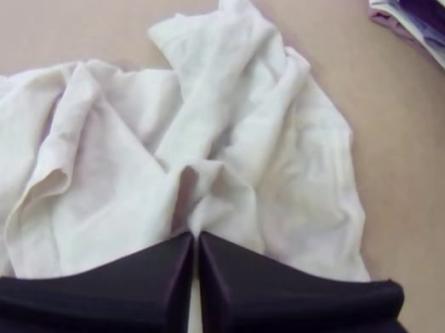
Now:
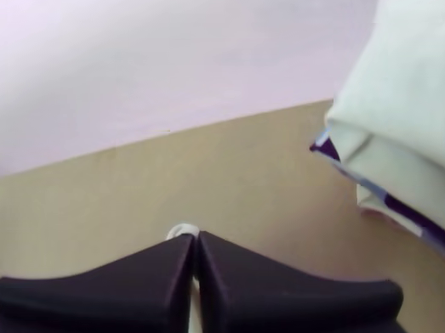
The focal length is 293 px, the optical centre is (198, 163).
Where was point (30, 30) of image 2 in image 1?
out of view
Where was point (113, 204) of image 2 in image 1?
out of view
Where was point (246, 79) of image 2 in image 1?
out of view
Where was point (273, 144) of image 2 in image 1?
out of view
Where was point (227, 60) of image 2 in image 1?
out of view
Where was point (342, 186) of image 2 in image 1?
out of view
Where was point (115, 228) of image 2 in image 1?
[115, 2]
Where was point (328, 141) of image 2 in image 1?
out of view
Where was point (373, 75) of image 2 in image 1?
out of view
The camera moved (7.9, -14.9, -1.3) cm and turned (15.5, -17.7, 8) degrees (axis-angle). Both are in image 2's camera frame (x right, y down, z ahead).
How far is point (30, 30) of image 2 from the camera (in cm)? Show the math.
Same point in image 1: out of view, so can't triangulate
Depth ≈ 29.1 cm
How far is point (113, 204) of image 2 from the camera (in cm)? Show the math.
Same point in image 1: out of view, so can't triangulate
Depth ≈ 32.9 cm
